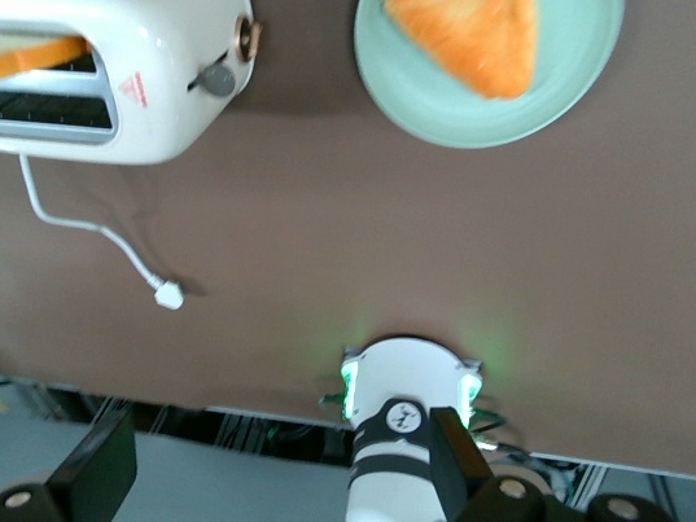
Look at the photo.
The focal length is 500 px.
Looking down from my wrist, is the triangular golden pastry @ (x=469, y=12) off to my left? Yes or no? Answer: No
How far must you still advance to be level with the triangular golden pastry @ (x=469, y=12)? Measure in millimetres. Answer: 238 mm ahead.
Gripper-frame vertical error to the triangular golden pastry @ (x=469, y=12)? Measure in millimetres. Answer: It's 187 mm up in the gripper's frame.
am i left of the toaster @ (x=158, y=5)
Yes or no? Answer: No
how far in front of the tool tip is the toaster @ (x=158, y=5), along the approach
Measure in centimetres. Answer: Approx. 18.7 cm.
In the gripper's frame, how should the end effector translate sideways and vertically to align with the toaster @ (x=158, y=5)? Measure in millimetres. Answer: It's 93 mm left and 177 mm up in the gripper's frame.
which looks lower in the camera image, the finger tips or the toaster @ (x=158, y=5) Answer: The finger tips are lower in the camera image.
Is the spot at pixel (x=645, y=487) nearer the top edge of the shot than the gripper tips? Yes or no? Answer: No.
